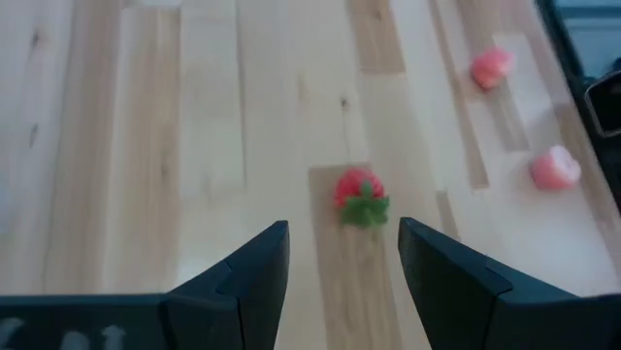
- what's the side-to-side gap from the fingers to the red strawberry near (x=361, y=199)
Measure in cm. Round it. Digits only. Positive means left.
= -2
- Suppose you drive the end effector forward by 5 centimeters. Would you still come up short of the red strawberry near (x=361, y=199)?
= yes
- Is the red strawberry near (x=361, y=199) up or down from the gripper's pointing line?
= down
